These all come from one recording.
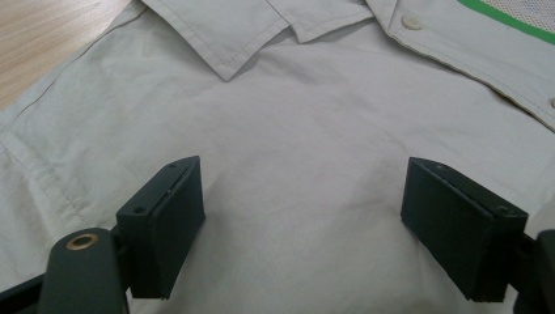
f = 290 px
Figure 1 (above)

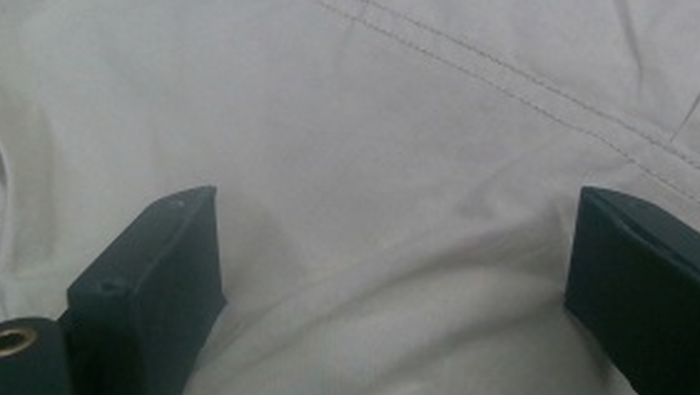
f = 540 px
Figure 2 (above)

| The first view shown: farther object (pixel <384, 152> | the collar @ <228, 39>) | the collar @ <228, 39> |
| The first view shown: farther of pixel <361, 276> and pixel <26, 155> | pixel <26, 155> |
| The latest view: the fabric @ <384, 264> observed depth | 10.5 cm |
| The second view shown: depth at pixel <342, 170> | 11.7 cm |
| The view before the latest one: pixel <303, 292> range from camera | 8.9 cm |
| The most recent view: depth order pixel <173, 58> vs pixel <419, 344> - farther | pixel <173, 58> |
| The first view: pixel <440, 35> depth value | 14.1 cm |
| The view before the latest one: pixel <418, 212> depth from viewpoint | 8.1 cm |
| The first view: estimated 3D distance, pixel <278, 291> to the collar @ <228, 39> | 10.9 cm |
